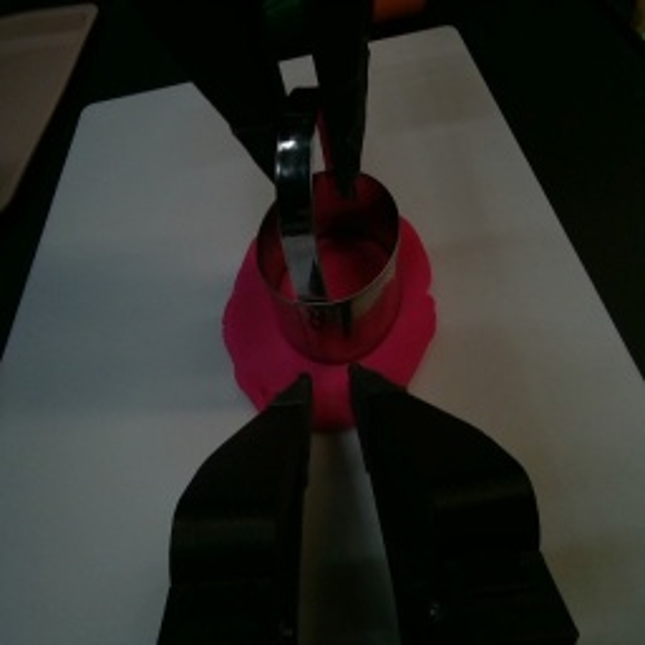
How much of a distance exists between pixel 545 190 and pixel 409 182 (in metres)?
0.06

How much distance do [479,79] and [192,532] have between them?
238 millimetres

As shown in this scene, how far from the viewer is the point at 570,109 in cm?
20.9

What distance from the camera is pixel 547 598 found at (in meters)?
0.07

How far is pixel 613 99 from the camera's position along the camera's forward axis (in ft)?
0.69

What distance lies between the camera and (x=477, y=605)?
0.216 ft

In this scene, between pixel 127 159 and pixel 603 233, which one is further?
pixel 127 159

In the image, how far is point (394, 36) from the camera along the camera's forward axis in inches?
10.37

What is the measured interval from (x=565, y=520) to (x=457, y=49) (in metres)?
0.21

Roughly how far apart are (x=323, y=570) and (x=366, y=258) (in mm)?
83

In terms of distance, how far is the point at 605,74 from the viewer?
0.22 m

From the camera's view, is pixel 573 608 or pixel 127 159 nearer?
pixel 573 608

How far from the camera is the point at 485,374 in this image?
0.476ft

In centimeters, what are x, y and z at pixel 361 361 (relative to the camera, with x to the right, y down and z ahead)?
(1.4, 1.0, 14.1)

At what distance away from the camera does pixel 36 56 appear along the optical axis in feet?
1.00

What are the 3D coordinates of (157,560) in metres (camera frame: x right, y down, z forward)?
(-0.055, 0.059, 0.129)

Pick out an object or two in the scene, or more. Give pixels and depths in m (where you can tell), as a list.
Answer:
- dough (323, 404): 0.137 m
- round metal cutter (328, 260)

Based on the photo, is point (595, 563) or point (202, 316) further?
point (202, 316)
